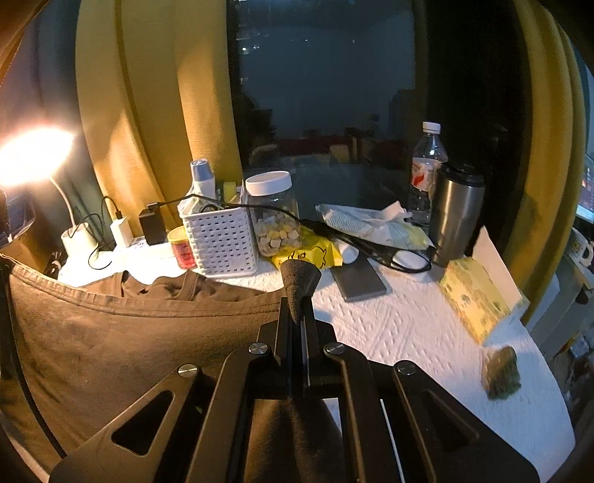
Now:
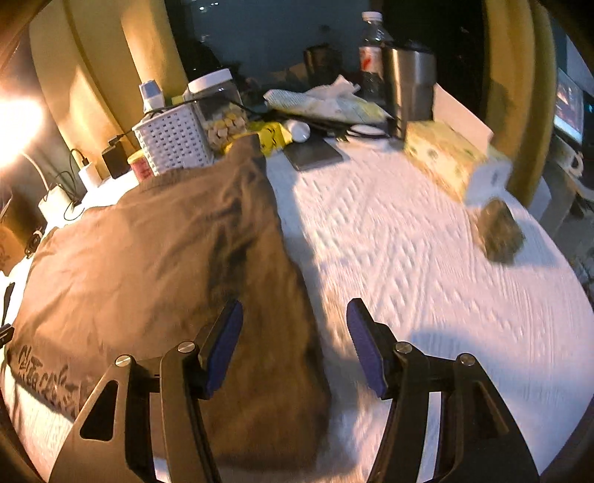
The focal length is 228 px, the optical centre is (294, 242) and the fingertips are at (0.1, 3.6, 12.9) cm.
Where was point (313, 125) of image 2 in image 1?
[360, 243]
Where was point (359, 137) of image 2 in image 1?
[402, 266]
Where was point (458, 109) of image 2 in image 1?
[495, 256]
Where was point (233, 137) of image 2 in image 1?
[285, 248]
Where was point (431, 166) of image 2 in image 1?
[461, 307]
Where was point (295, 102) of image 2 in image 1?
[352, 228]
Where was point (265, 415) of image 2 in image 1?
out of view
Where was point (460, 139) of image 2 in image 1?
[490, 286]
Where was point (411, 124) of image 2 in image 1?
[452, 263]
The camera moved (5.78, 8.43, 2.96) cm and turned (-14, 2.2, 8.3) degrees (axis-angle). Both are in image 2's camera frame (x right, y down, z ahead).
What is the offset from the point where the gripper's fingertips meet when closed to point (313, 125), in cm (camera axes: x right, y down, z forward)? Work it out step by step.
In image 1: (360, 243)
Lens distortion: too large to triangulate
Estimated depth ≈ 29.0 cm
Right of the camera ≈ 2.6 cm
Down from the camera ≈ -16.4 cm
From the fingertips = (right, down, depth) − fingertips = (2.6, -16.4, 29.0) − (0.1, 3.6, 12.9) = (2.5, -20.0, 16.1) cm
Is that point where the fingertips would close? no
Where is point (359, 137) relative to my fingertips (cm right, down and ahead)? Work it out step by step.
In image 1: (402, 266)
Lens distortion: too large to triangulate
Estimated depth ≈ 29.0 cm
Right of the camera ≈ 9.2 cm
Down from the camera ≈ -14.9 cm
From the fingertips = (right, down, depth) − fingertips = (9.2, -14.9, 29.0) − (0.1, 3.6, 12.9) = (9.1, -18.5, 16.1) cm
Is that point where the fingertips would close? no
